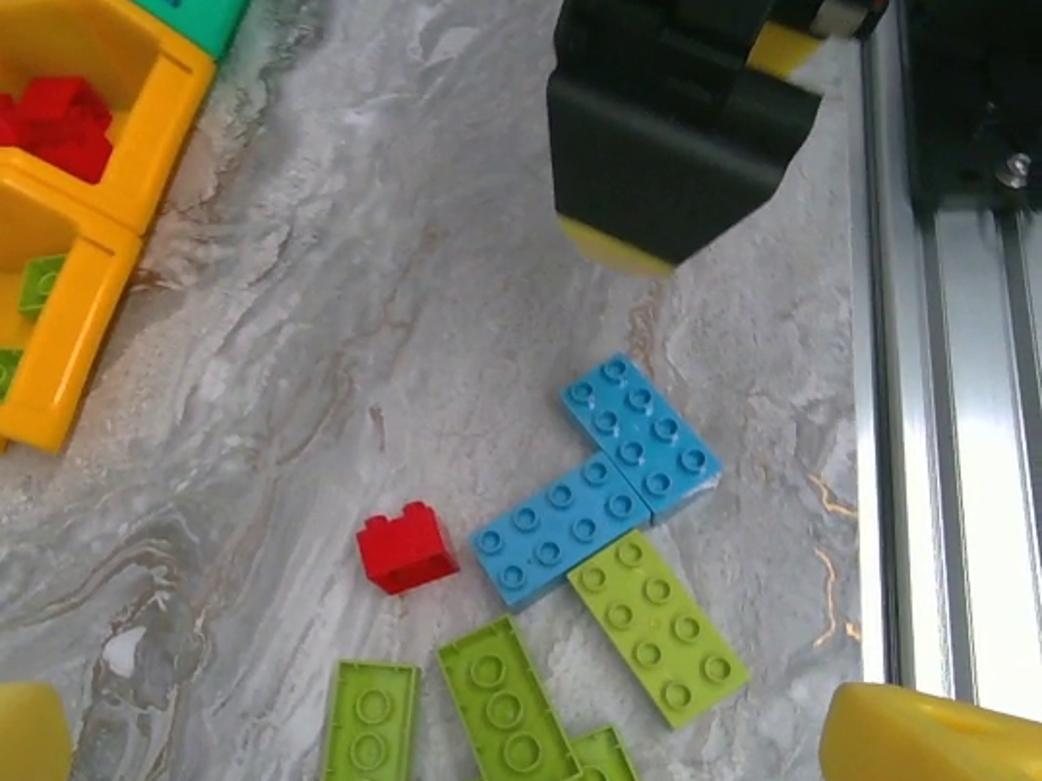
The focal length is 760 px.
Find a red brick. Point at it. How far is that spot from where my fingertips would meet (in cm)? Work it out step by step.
Where the fingertips would meet: at (442, 729), depth ≈ 9.3 cm
Red brick: at (407, 547), depth ≈ 28.6 cm
Forward = object depth − fingertip depth = 28.6 − 9.3 = 19.3 cm
Right of the fingertips ≈ -1.0 cm
Down from the fingertips ≈ 0.4 cm
Total distance = √(forward² + right² + down²) = √(19.3² + (-1.0)² + 0.4²) = 19.3 cm
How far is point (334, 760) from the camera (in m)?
0.283
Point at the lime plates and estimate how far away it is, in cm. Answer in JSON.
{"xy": [510, 714], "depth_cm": 27.0}
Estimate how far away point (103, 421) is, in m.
0.382
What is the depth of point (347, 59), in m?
0.445
